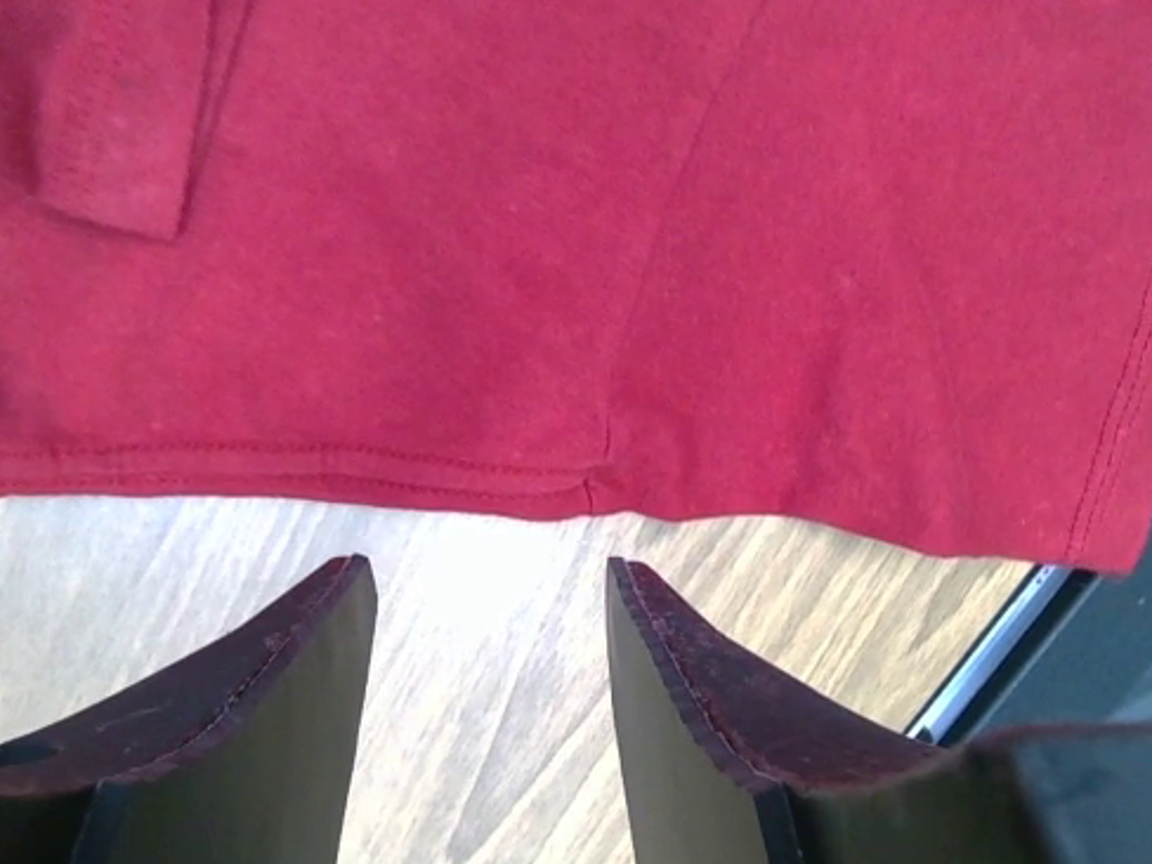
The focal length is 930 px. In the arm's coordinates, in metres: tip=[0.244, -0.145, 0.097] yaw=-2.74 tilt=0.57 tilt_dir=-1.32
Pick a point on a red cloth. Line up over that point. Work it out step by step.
Red cloth: pixel (851, 211)
Going straight down, the gripper lands at: (468, 432)
Offset right in the image: about 0.092 m
Offset up in the image: about 0.051 m
Image right, in the arm's axes = (cos(yaw), sin(yaw)) = (cos(-2.74), sin(-2.74)) = (-0.920, -0.391)
Image up, in the arm's axes = (-sin(yaw), cos(yaw)) = (0.391, -0.920)
Move = offset right * image right + offset up * image up = 0.092 * (-0.920, -0.391) + 0.051 * (0.391, -0.920) = (-0.065, -0.083) m
New position = tip + move = (0.244, -0.145) + (-0.065, -0.083) = (0.179, -0.228) m
Distance to move = sqrt((-0.065)^2 + (-0.083)^2) = 0.105 m
Lined up before the move (within 0.02 m)? 0.105 >= 0.02, so no
